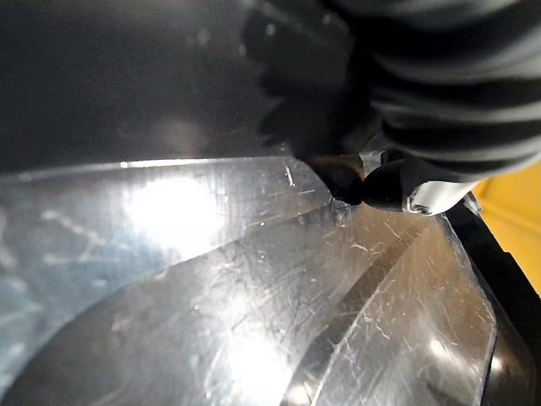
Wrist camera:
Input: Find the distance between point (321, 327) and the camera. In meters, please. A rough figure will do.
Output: ~0.08 m.
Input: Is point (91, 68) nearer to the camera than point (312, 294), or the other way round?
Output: Point (91, 68).
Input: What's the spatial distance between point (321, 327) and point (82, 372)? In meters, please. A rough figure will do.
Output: ~0.06 m.
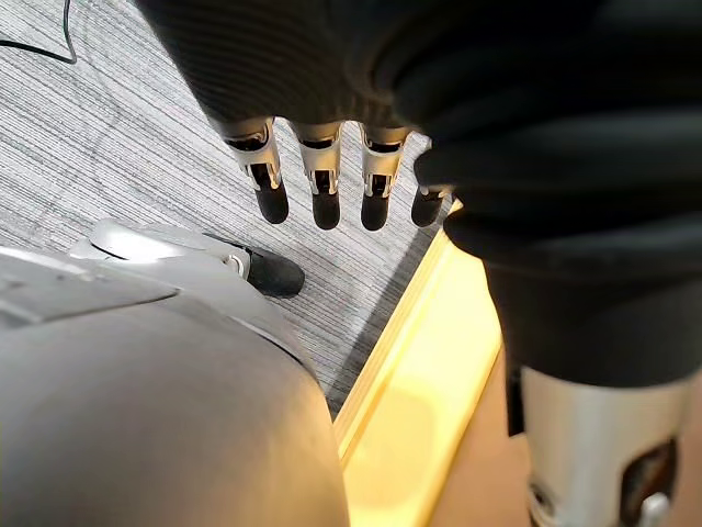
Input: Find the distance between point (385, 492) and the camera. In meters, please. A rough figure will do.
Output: ~0.41 m.
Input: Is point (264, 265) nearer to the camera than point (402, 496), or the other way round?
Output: Point (402, 496).
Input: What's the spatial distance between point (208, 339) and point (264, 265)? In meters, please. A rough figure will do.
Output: ~0.46 m.
